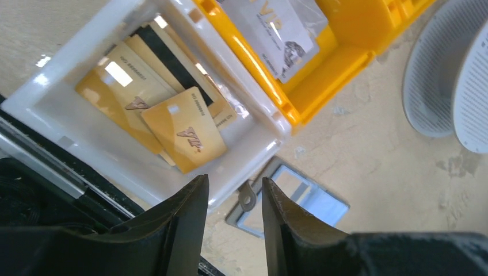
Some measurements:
[INFO] fingertip plane to the white bin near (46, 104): 4 cm
[INFO] the white bin lateral side vs the fingertips: left
